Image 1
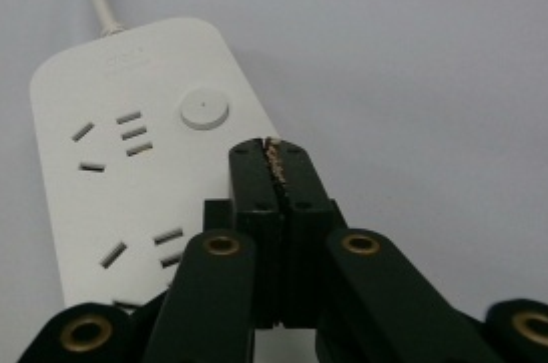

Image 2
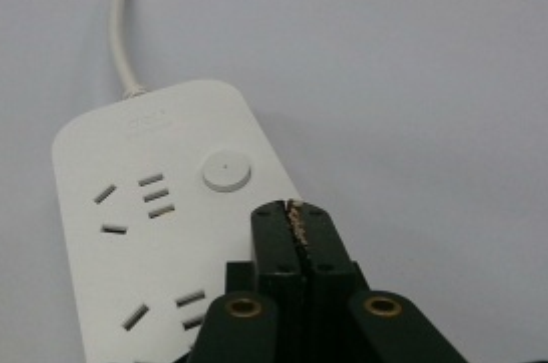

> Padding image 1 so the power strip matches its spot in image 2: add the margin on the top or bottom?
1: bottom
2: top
2: top
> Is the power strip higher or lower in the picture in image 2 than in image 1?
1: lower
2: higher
1: lower
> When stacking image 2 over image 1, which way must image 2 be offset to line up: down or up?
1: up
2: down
1: up
